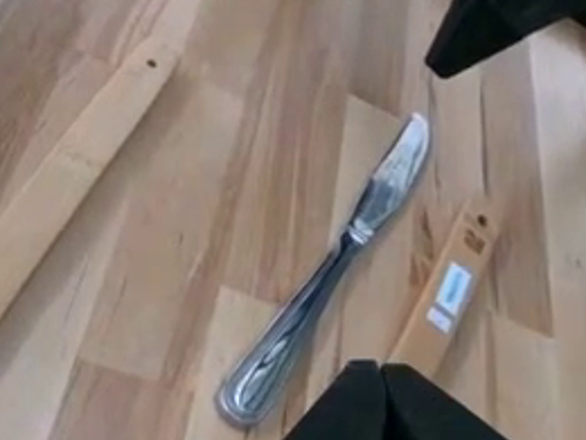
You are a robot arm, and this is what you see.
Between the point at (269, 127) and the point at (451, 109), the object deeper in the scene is the point at (451, 109).
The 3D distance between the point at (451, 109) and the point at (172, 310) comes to 23 centimeters.
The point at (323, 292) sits 31 centimeters from the camera.
